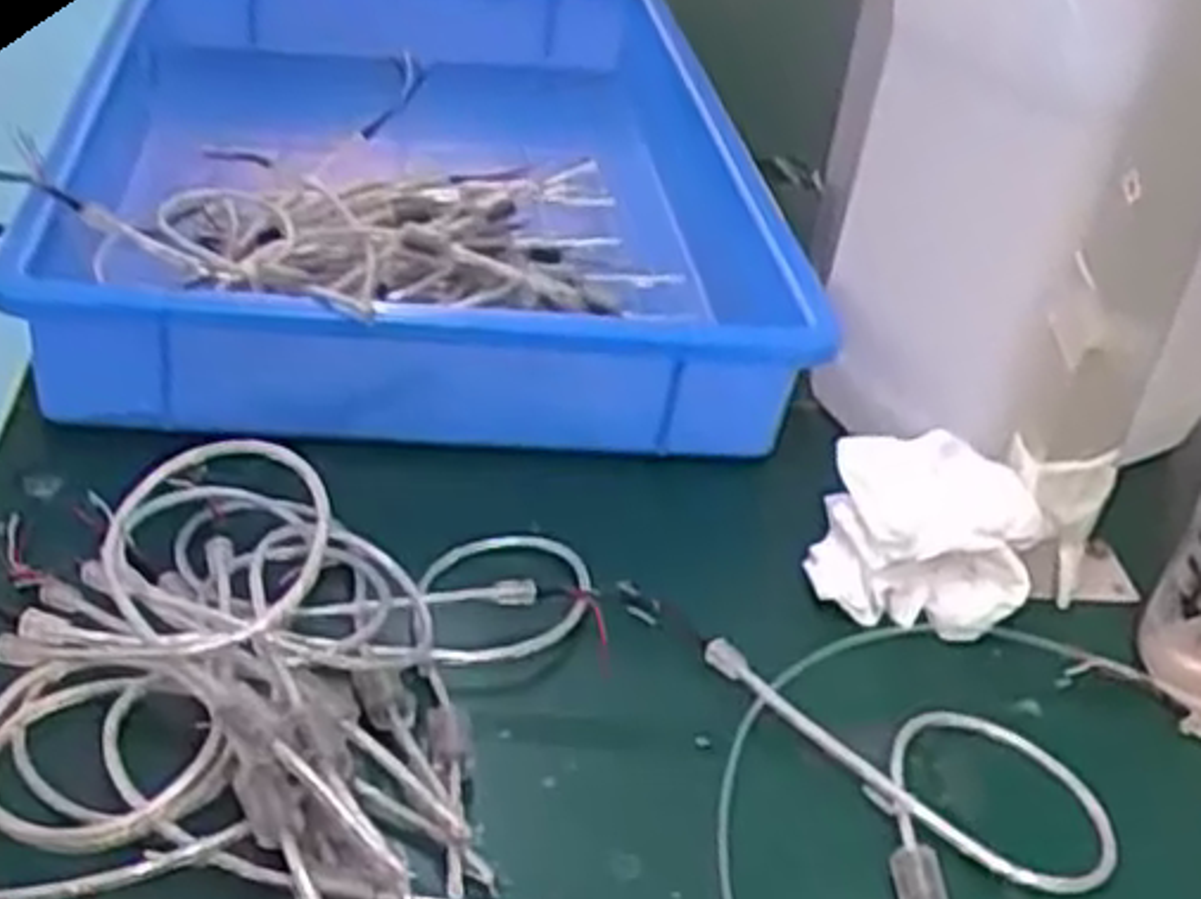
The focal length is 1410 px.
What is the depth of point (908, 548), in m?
0.565
